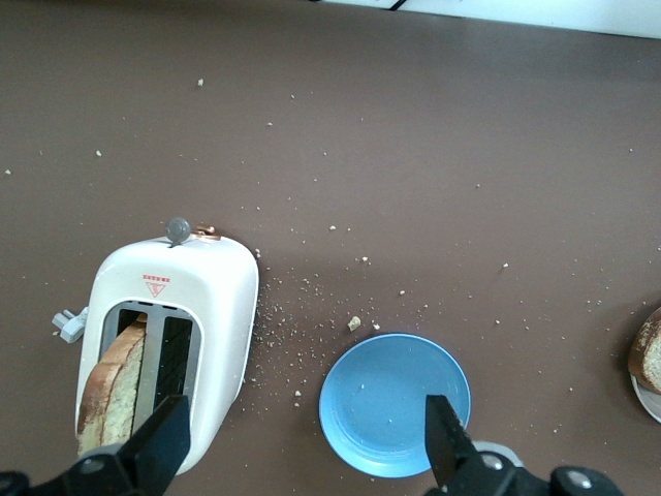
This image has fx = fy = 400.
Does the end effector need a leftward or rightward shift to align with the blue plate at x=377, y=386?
right
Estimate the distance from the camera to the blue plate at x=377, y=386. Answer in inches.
21.0 inches
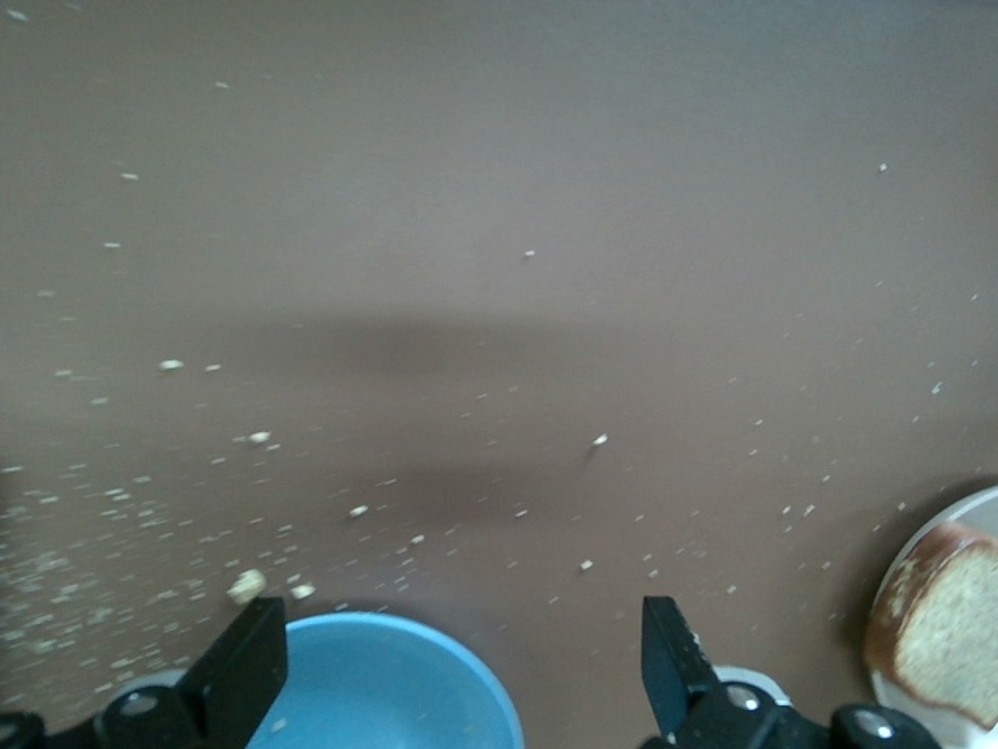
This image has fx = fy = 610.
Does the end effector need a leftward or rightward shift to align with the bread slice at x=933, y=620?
right
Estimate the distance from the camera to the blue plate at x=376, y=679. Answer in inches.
13.6 inches
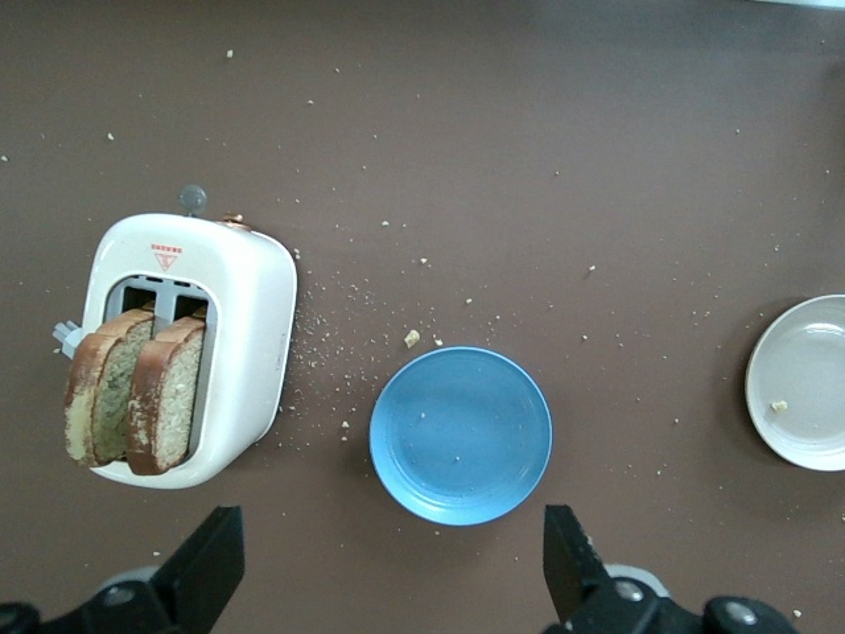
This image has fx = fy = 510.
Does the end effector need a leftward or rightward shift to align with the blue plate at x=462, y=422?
right
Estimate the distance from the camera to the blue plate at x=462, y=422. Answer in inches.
22.4 inches
